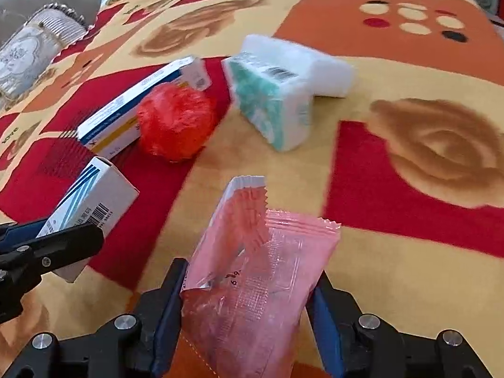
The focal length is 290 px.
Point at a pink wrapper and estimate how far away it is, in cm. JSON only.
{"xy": [256, 281], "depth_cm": 9.5}
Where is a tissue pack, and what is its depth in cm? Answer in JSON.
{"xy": [275, 98], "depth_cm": 16.8}
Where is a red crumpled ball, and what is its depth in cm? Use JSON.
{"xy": [175, 121], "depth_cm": 17.6}
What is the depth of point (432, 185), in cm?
15.6
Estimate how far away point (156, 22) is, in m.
0.475
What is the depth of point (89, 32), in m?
0.822
